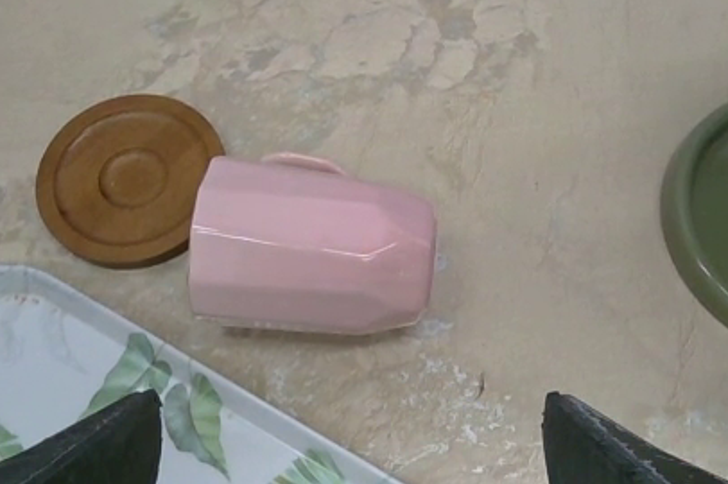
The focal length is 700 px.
Drag the round brown wooden saucer at pixel (122, 165) horizontally toward the nearest side edge of the frame. Which of its sides is at the front, right or left?
Answer:
left
Laying a cloth over one half of the frame, left or right, which half leaves the round brown wooden saucer at pixel (122, 165) covered?
Answer:
left
